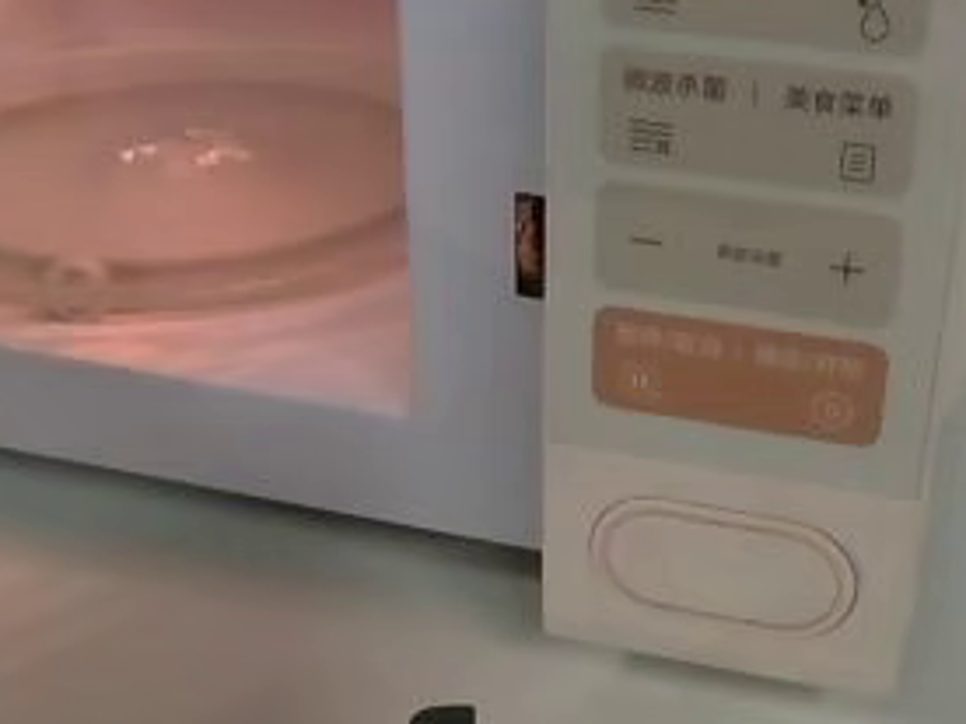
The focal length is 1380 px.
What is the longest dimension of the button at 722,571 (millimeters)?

Around 57 mm.

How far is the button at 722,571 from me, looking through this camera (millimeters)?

Around 294 mm.

